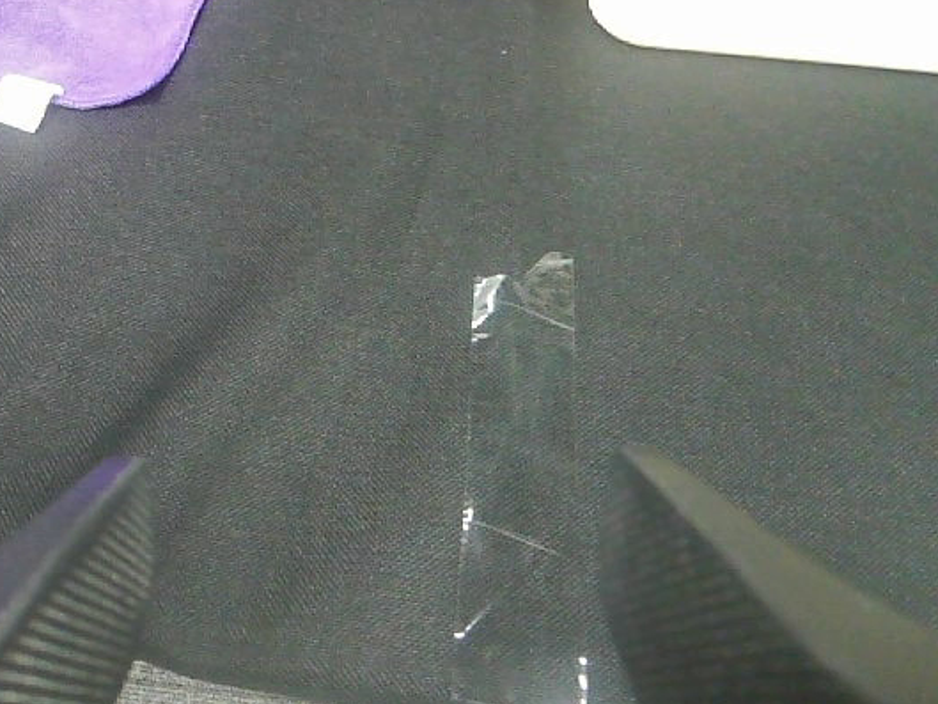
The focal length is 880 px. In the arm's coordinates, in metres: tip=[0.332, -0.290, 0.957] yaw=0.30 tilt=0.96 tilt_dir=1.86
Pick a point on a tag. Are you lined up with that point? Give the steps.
Tag: pixel (23, 103)
Spot straight below the gripper: below the picture
Gap right in the picture ≈ -0.167 m
Gap up in the picture ≈ 0.289 m
Picture right, in the arm's axes = (cos(yaw), sin(yaw)) = (cos(0.30), sin(0.30)) = (0.955, 0.296)
Picture up, in the arm's axes = (-sin(yaw), cos(yaw)) = (-0.296, 0.955)
Move = gap right × picture right + gap up × picture up = -0.167 × (0.955, 0.296) + 0.289 × (-0.296, 0.955) = (-0.245, 0.227) m
Goal = tip + move = (0.332, -0.290) + (-0.245, 0.227) = (0.087, -0.063) m
Distance to move = √((-0.245)² + 0.227²) = 0.334 m
Lined up (within 0.02 m)? 0.334 ≥ 0.02, so no
